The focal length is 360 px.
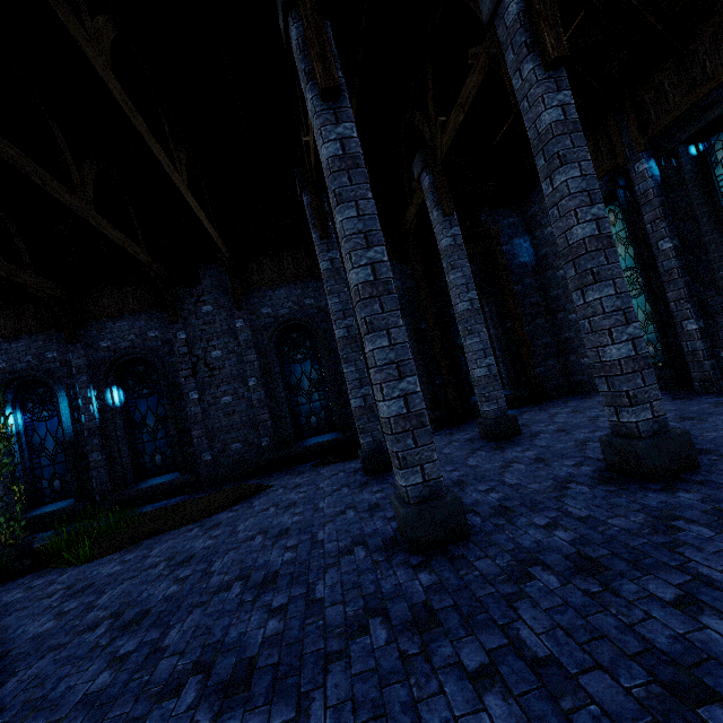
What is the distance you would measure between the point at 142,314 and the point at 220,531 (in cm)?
798

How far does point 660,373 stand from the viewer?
9328 mm

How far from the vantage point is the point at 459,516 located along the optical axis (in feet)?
13.4

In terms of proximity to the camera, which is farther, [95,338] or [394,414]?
[95,338]

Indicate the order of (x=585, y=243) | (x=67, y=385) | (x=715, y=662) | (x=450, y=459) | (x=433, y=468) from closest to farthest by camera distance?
(x=715, y=662) → (x=433, y=468) → (x=585, y=243) → (x=450, y=459) → (x=67, y=385)

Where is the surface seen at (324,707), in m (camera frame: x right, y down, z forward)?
(-0.24, 2.24, 2.34)

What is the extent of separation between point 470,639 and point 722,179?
10051 mm

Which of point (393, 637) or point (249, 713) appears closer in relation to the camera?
point (249, 713)

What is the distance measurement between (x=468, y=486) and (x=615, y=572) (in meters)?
2.92

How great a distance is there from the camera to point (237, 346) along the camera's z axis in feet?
38.3

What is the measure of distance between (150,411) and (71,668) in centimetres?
915

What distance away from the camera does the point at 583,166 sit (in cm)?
480

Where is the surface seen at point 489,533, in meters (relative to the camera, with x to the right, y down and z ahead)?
(1.46, 1.96, 4.11)

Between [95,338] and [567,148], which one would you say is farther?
[95,338]

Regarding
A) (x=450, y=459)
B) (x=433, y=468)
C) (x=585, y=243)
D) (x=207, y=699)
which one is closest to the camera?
(x=207, y=699)

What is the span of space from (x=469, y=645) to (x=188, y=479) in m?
10.2

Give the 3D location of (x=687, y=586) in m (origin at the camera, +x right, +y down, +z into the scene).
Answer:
(2.37, 1.64, 2.63)

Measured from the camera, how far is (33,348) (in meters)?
11.0

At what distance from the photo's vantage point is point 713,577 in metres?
2.65

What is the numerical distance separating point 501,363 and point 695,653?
35.9ft

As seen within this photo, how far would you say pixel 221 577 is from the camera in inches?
183

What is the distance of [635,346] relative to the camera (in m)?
4.61

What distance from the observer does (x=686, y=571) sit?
2.79 m
